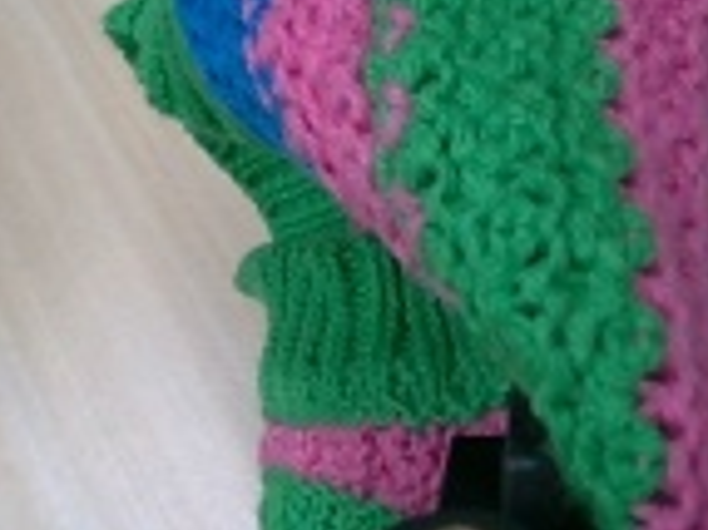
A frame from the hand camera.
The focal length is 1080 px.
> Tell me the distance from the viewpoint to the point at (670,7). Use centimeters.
8.6
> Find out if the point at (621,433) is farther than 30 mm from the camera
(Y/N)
Y
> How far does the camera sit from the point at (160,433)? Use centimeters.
22.8
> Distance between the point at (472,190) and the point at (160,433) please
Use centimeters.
15.7
